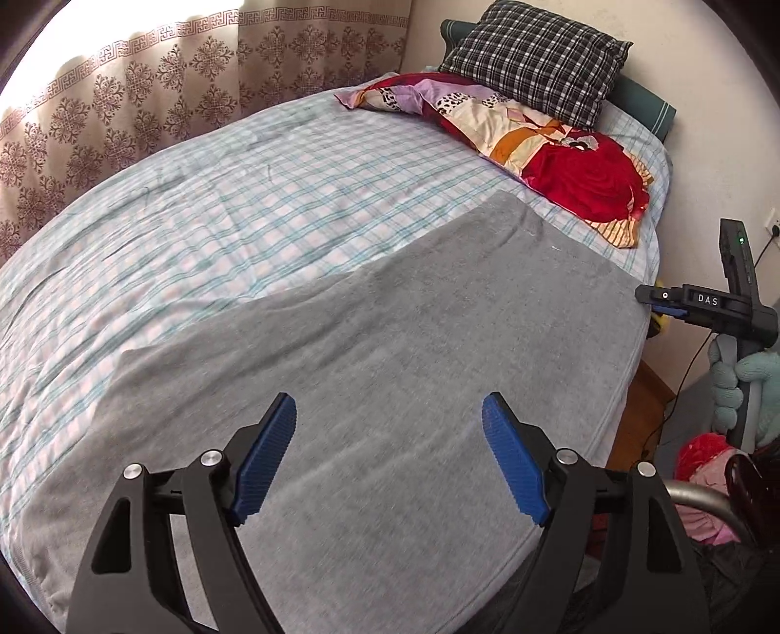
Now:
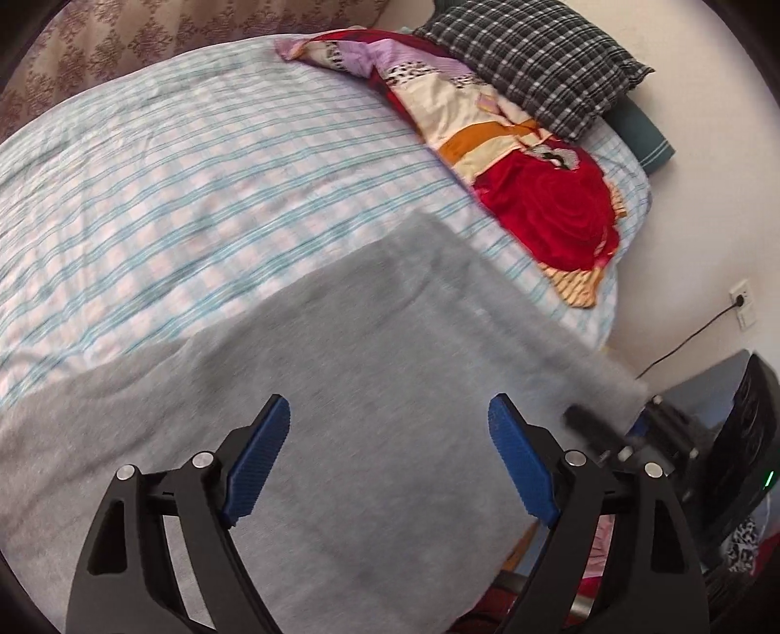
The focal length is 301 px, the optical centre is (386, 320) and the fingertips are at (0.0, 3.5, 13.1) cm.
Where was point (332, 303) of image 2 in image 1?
[451, 245]
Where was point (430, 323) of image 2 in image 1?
[521, 254]
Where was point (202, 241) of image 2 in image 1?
[344, 224]
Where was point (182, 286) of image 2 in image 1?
[337, 249]
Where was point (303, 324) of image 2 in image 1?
[436, 256]
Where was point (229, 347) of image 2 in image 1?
[390, 269]
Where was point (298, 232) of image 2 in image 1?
[412, 215]
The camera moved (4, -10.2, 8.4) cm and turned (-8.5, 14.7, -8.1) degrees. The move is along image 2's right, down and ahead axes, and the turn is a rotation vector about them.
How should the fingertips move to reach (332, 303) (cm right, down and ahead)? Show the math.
Match in image 1: (451, 245)
Lens distortion: small
Without the rotation = (451, 245) rotated by (8.5, -14.7, 8.1) degrees = (387, 203)
Parallax in y = 203 - 303 = -100 px
Pixels from centre = 203 - 320 = -117 px
Depth = (focal length · move down - pixels from centre · move ahead) / parallax = (301 · (-10.2) - (-117) · 8.4) / (-100) = (-3070.2 - (-982.8)) / (-100) = -2087.4 / (-100) = 20.9 cm
Right of the camera = (x - centre x) · depth / focal length = (332 - 386) · 20.9 / 301 = -3.7 cm
Down from the camera = (y - centre y) · depth / focal length = (303 - 320) · 20.9 / 301 = -1.2 cm
From the fingertips = (right, down, depth) - fingertips = (-3.7, -1.2, 20.9) - (0.0, 3.5, 13.1) = (-3.7, -4.7, 7.8) cm
Is that point where the fingertips would close? no
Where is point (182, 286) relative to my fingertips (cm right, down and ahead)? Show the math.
Match in image 1: (337, 249)
Lens distortion: significant, but it mostly cancels in the depth
Without the rotation = (337, 249) rotated by (8.5, -14.7, 8.1) degrees = (263, 179)
Parallax in y = 179 - 286 = -107 px
Pixels from centre = 179 - 320 = -141 px
Depth = (focal length · move down - pixels from centre · move ahead) / parallax = (301 · (-10.2) - (-141) · 8.4) / (-107) = (-3070.2 - (-1184.4)) / (-107) = -1885.8 / (-107) = 17.6 cm
Right of the camera ≈ -14.4 cm
Down from the camera ≈ -2.4 cm
From the fingertips = (right, down, depth) - fingertips = (-14.4, -2.4, 17.6) - (0.0, 3.5, 13.1) = (-14.4, -5.9, 4.5) cm
Is that point where the fingertips would close? no
